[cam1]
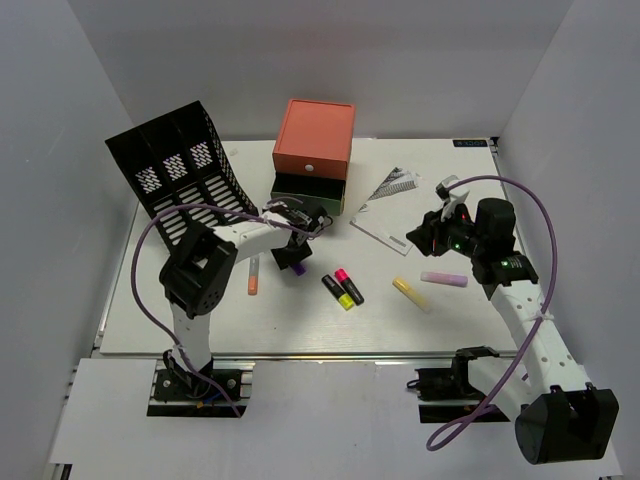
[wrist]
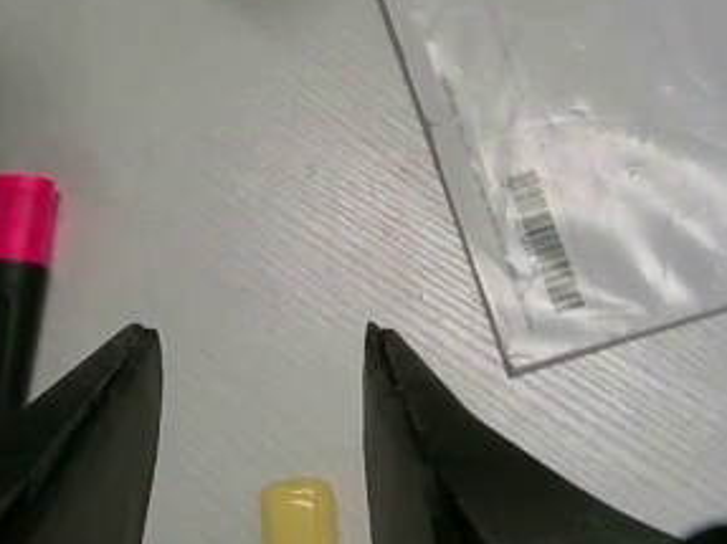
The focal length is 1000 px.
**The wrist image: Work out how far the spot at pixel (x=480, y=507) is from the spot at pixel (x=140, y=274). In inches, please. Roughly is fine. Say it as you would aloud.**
Eleven inches

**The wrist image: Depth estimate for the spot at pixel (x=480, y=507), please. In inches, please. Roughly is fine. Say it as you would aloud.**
Three inches

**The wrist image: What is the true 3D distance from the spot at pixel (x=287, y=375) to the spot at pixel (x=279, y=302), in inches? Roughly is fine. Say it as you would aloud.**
One inch

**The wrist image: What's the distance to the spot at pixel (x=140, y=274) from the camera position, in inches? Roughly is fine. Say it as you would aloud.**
Fourteen inches

